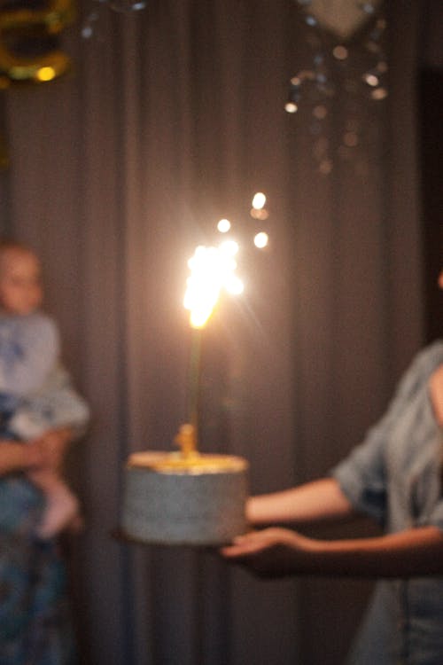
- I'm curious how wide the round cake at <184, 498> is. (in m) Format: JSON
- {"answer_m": 0.19}
